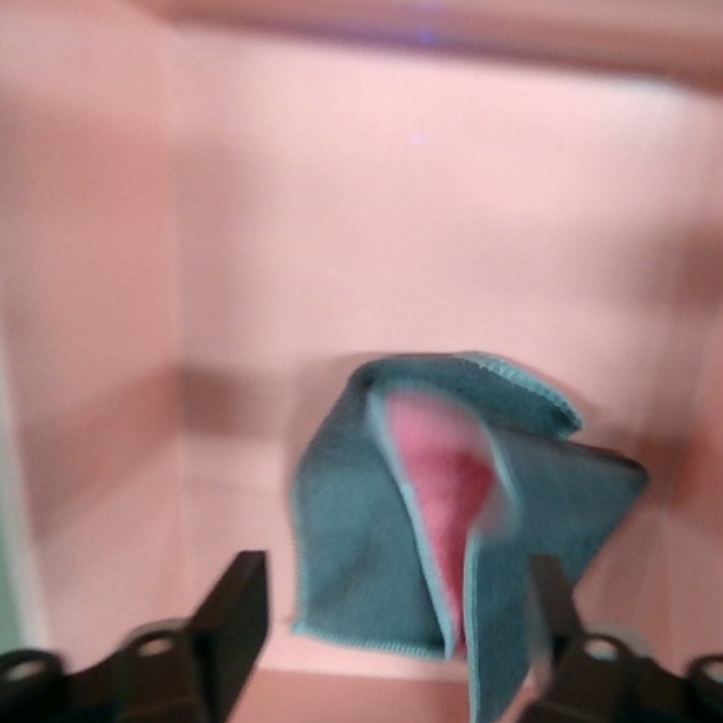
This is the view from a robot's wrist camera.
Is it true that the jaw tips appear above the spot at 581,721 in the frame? yes
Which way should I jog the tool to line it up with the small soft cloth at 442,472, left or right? right
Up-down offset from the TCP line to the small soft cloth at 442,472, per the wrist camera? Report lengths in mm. up by 2 mm
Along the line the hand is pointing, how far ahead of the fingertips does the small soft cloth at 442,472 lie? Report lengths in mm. 86 mm
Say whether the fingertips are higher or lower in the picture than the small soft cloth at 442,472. lower
